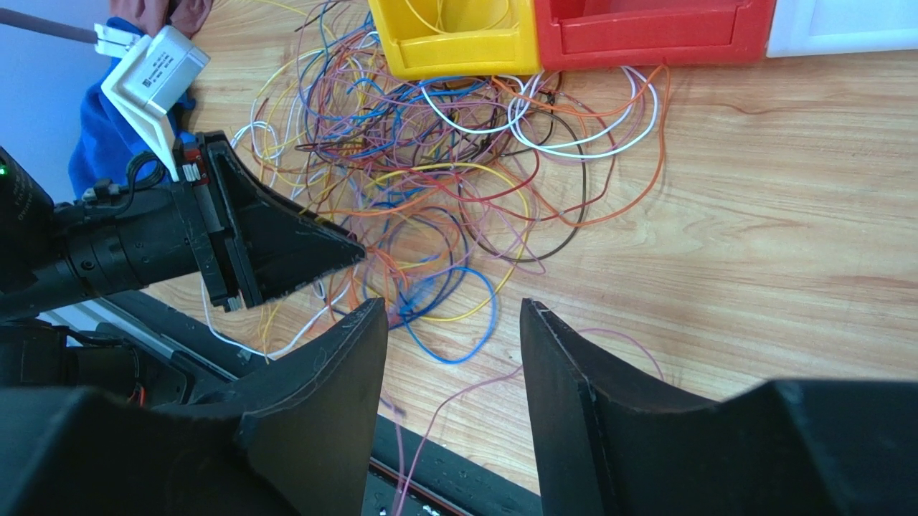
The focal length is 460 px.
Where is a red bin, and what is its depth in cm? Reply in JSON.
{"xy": [597, 33], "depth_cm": 26.5}
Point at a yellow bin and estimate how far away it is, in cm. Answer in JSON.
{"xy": [447, 36], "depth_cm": 31.5}
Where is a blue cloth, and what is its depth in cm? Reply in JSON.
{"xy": [110, 144], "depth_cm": 57.5}
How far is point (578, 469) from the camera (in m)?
0.08
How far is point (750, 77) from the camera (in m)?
0.26
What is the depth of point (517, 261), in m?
0.31
